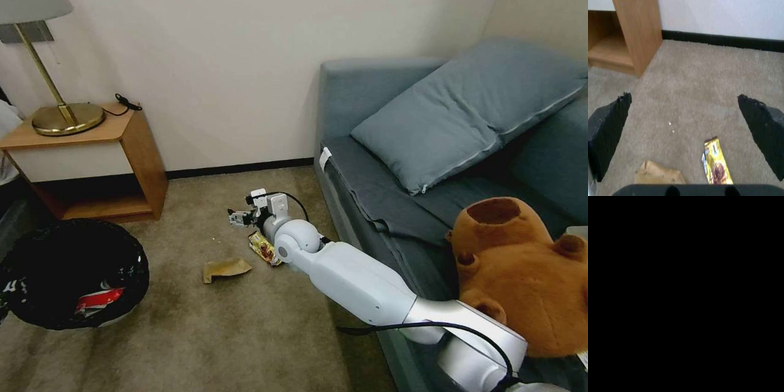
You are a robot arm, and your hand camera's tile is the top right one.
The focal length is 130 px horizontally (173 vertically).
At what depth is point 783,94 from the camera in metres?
0.596

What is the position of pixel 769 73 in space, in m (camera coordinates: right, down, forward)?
(0.399, -0.090, 0.673)

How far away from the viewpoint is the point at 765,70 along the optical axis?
2.246 ft

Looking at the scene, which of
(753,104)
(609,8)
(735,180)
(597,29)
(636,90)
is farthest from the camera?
(597,29)

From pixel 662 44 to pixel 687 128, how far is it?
1.778 feet

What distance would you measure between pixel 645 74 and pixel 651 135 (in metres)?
0.314

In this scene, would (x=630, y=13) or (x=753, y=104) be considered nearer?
(x=753, y=104)

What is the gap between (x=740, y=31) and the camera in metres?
0.755

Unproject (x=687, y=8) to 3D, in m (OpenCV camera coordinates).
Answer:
(0.008, -0.387, 0.766)

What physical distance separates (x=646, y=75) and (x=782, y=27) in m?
0.708

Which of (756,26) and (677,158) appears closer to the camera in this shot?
(677,158)

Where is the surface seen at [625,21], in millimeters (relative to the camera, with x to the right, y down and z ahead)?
(-269, -257, 574)

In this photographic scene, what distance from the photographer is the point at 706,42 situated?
84.9 centimetres

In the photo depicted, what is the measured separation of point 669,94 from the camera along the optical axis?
640 mm

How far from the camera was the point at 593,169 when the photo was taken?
0.247 ft

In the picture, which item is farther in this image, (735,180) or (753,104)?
(735,180)

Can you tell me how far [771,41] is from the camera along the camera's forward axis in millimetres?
735

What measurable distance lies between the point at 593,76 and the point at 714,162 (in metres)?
0.781

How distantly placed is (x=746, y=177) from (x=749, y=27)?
56.9 cm

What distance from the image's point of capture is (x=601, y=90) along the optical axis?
27.18 inches

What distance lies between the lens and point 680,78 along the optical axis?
27.47 inches

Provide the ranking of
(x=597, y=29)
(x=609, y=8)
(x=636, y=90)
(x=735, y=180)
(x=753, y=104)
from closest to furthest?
1. (x=753, y=104)
2. (x=735, y=180)
3. (x=609, y=8)
4. (x=636, y=90)
5. (x=597, y=29)

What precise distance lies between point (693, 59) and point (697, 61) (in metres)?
0.023
